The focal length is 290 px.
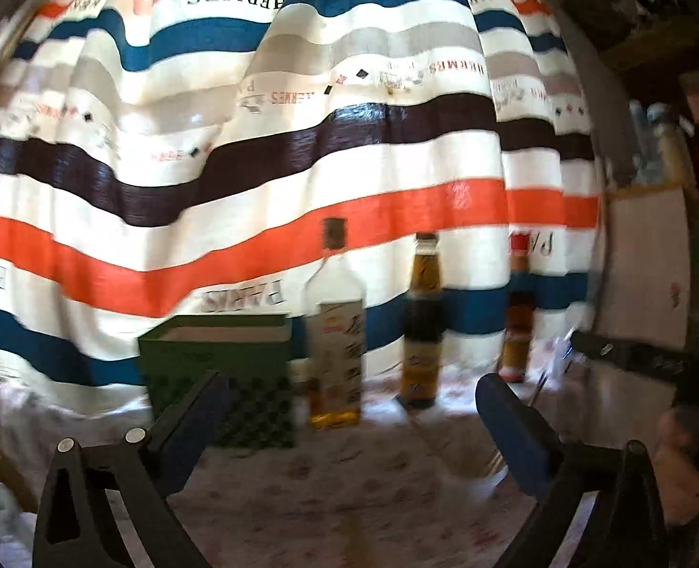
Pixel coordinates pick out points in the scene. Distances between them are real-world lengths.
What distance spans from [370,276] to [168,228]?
27.7 centimetres

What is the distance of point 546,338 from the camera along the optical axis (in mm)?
415

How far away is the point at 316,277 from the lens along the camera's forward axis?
0.339 meters

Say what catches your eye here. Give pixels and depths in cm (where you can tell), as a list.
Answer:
- green box (254, 369): 27.4 cm
- striped curtain (304, 137): 36.0 cm
- blurred chopstick (366, 557)

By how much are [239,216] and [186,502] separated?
40.8 cm

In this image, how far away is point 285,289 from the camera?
14.81 inches

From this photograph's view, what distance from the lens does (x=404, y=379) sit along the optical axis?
0.391 m

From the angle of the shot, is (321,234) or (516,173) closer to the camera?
(321,234)

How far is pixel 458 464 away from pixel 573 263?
391mm

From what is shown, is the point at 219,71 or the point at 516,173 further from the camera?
the point at 516,173

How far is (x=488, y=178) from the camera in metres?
0.330

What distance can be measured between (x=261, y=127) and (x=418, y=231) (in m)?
0.243

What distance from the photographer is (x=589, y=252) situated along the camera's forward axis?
39.3cm

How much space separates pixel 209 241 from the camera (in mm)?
330

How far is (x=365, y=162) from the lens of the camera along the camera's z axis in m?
0.350

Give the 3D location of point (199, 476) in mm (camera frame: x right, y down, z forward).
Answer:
(-194, 247, 282)

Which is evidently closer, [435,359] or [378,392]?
[435,359]

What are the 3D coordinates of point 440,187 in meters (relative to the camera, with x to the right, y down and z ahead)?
(0.123, -0.130, 0.368)
